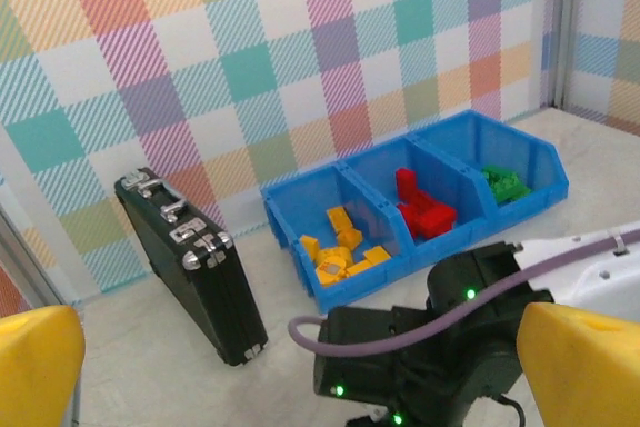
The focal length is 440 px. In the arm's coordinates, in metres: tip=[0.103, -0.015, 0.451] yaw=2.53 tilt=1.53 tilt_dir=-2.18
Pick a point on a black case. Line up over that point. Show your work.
Black case: at (192, 254)
Going straight down, the gripper lands: below the image
Gap right in the image ≈ -0.166 m
Gap up in the image ≈ 0.325 m
Image right, in the arm's axes = (cos(yaw), sin(yaw)) = (cos(2.53), sin(2.53)) = (-0.819, 0.574)
Image up, in the arm's axes = (-sin(yaw), cos(yaw)) = (-0.574, -0.819)
Move = gap right · image right + gap up · image up = -0.166 · (-0.819, 0.574) + 0.325 · (-0.574, -0.819) = (-0.051, -0.361) m
Goal = tip + move = (0.103, -0.015) + (-0.051, -0.361) = (0.052, -0.376) m
Distance to move = √((-0.051)² + (-0.361)²) = 0.365 m
Lined up before the move (within 0.02 m)? 0.365 ≥ 0.02, so no
